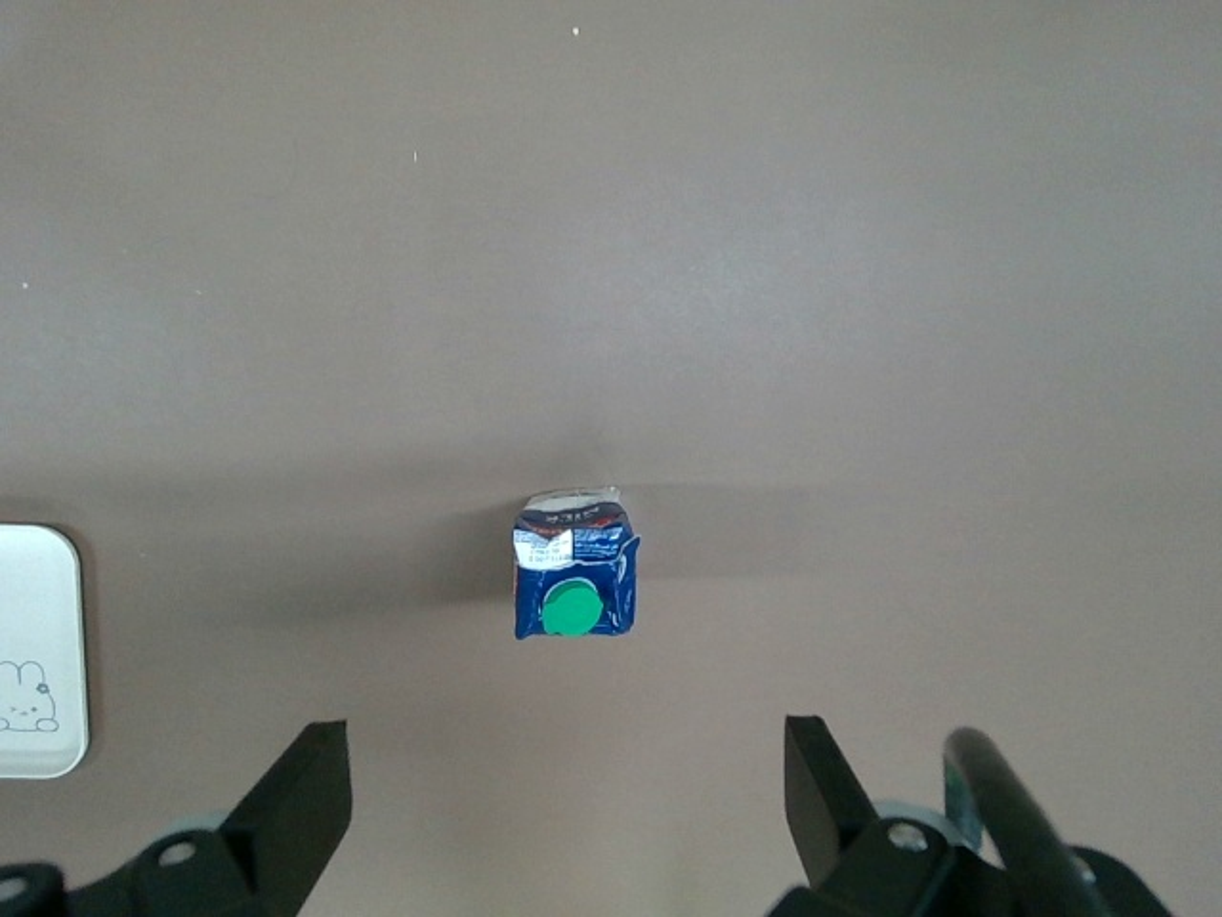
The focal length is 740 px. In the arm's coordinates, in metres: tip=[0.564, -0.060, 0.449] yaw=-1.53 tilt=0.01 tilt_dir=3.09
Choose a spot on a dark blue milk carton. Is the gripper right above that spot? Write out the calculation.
Dark blue milk carton: at (575, 539)
Going straight down, the gripper lands at: (597, 468)
Error right in the image ≈ -0.010 m
Error up in the image ≈ -0.015 m
Image right, in the arm's axes = (cos(yaw), sin(yaw)) = (cos(-1.53), sin(-1.53)) = (0.041, -0.999)
Image up, in the arm's axes = (-sin(yaw), cos(yaw)) = (0.999, 0.041)
Move = error right × image right + error up × image up = -0.010 × (0.041, -0.999) + (-0.015) × (0.999, 0.041) = (-0.015, 0.009) m
New position = tip + move = (0.564, -0.060) + (-0.015, 0.009) = (0.549, -0.051) m
Distance to move = √((-0.015)² + 0.009²) = 0.017 m
Lined up (within 0.02 m)? 0.017 < 0.02, so yes
